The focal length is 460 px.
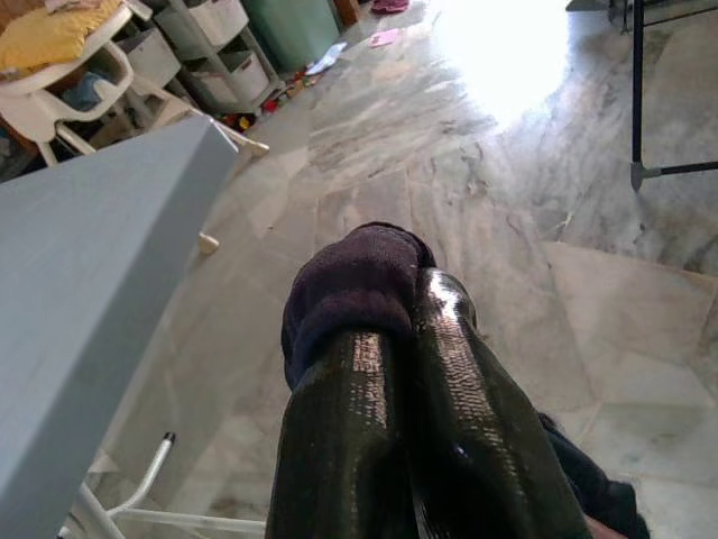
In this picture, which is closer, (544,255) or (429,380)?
(429,380)

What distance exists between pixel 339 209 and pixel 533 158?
0.603 metres

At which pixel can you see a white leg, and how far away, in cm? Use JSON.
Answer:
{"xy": [156, 463], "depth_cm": 108.4}

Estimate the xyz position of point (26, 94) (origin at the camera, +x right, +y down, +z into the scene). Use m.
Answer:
(-0.993, -0.517, 1.332)

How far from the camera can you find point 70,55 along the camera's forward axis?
1257mm

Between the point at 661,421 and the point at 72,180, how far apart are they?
990mm

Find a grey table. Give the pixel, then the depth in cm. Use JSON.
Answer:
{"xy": [90, 257], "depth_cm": 38.0}

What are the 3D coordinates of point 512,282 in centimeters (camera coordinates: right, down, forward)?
(36.3, 3.3, 106.8)

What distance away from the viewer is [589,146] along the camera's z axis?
1222 mm

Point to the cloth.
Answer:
[594,483]

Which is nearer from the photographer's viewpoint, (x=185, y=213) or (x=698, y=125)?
(x=185, y=213)

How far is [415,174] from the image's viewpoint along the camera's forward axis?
1.418 metres

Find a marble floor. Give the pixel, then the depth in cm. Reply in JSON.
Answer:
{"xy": [448, 147], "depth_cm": 143.5}

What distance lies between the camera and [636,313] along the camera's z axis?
0.917m

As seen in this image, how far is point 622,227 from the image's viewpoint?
1043mm

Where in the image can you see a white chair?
(79,79)

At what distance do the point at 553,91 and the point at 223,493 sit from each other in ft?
4.825

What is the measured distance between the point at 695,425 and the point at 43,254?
1000 mm

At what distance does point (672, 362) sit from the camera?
0.844 metres

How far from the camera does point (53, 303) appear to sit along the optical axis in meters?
0.358

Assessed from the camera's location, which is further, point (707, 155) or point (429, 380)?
point (707, 155)

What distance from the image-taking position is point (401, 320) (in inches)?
2.71
